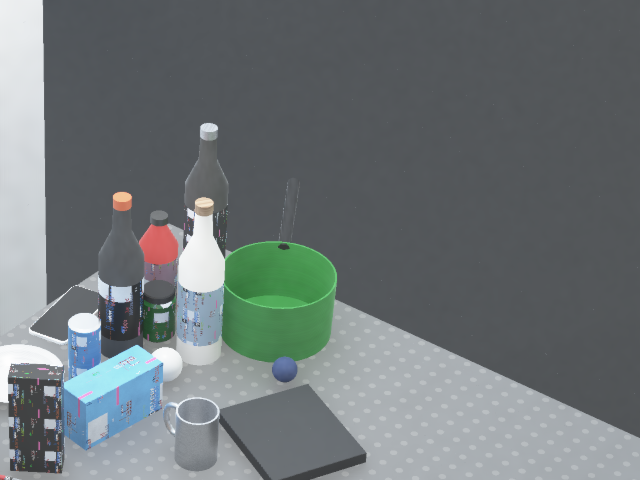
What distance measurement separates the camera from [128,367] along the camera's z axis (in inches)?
127.85

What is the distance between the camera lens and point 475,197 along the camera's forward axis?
538.6 cm

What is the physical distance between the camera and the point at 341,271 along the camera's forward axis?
199.19 inches

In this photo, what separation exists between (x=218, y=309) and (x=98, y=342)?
215 millimetres

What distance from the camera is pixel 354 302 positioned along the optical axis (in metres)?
4.953

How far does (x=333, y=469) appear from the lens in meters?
3.208

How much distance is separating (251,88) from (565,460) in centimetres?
270.3

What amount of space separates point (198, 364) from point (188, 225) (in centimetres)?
27.6

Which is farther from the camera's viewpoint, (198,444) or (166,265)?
(166,265)

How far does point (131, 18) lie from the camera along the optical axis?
6.097m

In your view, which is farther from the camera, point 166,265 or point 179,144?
point 179,144

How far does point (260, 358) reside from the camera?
3.438 meters

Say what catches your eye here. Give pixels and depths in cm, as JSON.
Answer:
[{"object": "ball", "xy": [284, 369], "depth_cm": 336.9}, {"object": "bottle", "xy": [121, 283], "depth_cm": 333.1}]

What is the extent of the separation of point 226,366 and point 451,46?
282.6 cm

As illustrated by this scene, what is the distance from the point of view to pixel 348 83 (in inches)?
230.39

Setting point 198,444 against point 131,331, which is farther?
point 131,331

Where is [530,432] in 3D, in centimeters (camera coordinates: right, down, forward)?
(34.4, 31.5, 332.8)

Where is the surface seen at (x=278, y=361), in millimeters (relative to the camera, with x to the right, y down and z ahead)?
(-69, 202, 3378)
